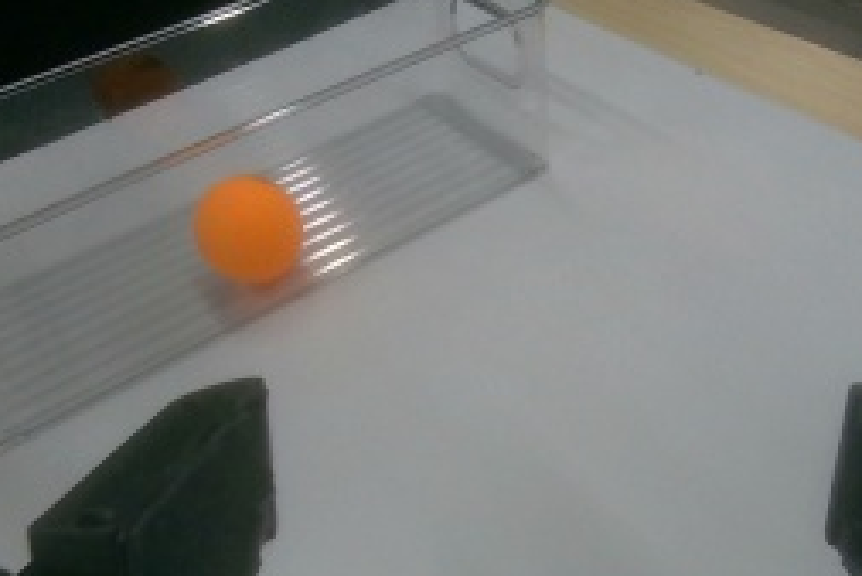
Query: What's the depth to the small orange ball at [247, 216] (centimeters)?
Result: around 26.4 cm
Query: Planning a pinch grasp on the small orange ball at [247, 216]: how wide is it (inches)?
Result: around 1.4 in
